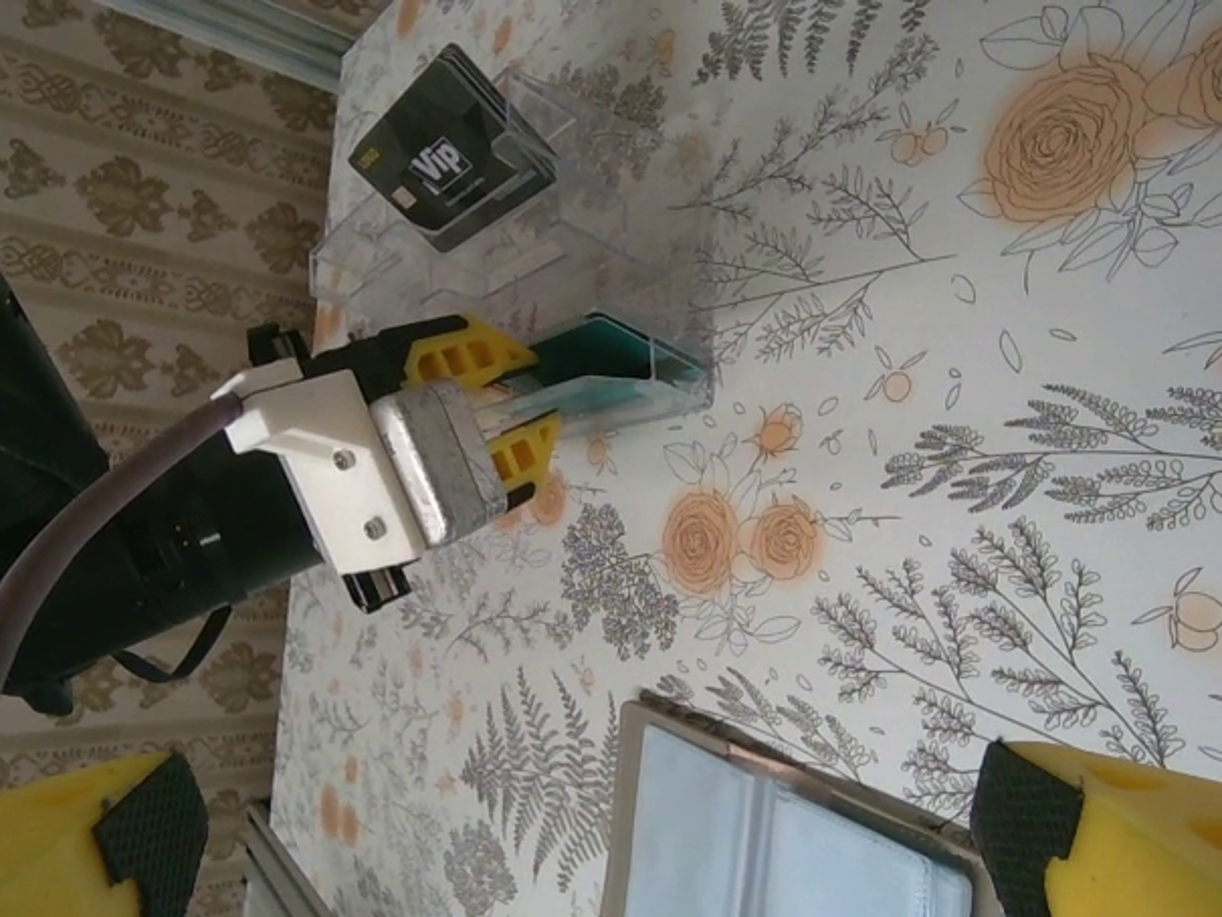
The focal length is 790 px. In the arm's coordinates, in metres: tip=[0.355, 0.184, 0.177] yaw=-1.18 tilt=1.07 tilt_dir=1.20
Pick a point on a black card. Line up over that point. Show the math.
Black card: pixel (437, 170)
Spot straight below the gripper: (1128, 707)
Gap right in the picture ≈ -0.171 m
Gap up in the picture ≈ 0.199 m
Picture right, in the arm's axes = (cos(yaw), sin(yaw)) = (cos(-1.18), sin(-1.18)) = (0.381, -0.925)
Picture up, in the arm's axes = (-sin(yaw), cos(yaw)) = (0.925, 0.381)
Move = gap right × picture right + gap up × picture up = -0.171 × (0.381, -0.925) + 0.199 × (0.925, 0.381) = (0.119, 0.234) m
Target = tip + move = (0.355, 0.184) + (0.119, 0.234) = (0.474, 0.418) m
Length of the move = √(0.119² + 0.234²) = 0.263 m
Lined up already (within 0.02 m)? 0.263 ≥ 0.02, so no
